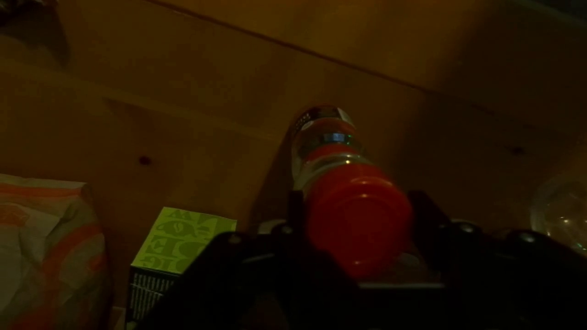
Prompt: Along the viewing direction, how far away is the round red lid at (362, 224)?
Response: Approximately 151 mm.

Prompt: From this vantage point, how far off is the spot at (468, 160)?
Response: Approximately 305 mm.

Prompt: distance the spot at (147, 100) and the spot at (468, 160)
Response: Approximately 280 mm.

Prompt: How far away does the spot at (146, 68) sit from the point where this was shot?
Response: Approximately 258 mm.

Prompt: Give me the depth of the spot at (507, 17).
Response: Approximately 256 mm.

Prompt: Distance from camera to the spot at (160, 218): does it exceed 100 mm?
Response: Yes.

